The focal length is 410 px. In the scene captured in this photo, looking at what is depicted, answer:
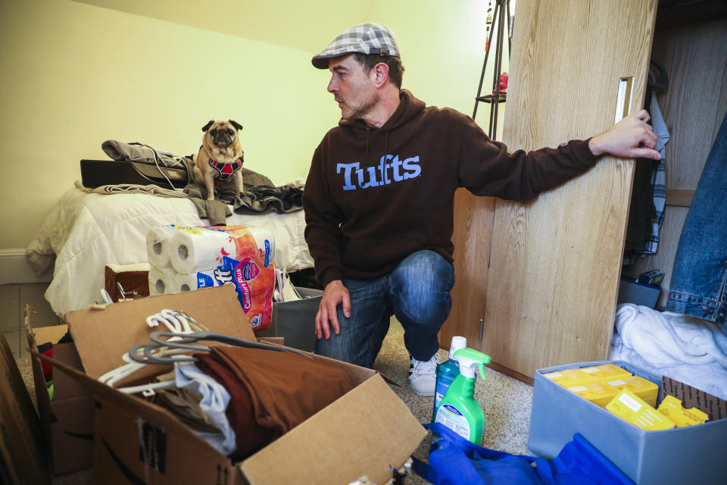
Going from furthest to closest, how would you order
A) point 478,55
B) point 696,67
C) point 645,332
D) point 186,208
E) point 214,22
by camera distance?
1. point 214,22
2. point 478,55
3. point 186,208
4. point 696,67
5. point 645,332

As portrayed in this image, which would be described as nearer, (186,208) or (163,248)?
(163,248)

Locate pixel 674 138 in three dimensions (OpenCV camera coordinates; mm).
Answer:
(1057, -354, 1389)

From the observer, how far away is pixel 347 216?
1.39 meters

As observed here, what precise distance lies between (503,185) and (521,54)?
1.54ft

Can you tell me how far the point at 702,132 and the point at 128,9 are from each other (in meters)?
3.25

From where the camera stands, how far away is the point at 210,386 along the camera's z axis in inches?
22.4

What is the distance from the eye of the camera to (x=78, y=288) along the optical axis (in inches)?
62.6

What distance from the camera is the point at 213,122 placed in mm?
2424

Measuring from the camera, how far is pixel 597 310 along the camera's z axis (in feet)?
3.85

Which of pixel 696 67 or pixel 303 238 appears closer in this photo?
pixel 696 67

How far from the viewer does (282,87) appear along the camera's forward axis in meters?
3.46

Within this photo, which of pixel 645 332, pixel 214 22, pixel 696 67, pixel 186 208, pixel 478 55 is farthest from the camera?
pixel 214 22

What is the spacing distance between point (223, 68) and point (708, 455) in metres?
3.42

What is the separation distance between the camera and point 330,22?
341 cm

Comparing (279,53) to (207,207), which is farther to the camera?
(279,53)

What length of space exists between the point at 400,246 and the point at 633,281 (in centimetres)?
80

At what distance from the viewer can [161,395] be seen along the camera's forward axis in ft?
2.31

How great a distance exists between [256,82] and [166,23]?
2.37 ft

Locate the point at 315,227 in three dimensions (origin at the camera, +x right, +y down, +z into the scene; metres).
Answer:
(-0.17, -0.05, 1.41)

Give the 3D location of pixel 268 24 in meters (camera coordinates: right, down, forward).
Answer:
(-0.75, -1.71, 3.21)

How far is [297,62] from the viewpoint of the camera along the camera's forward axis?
138 inches

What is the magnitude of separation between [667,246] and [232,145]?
2.14 metres
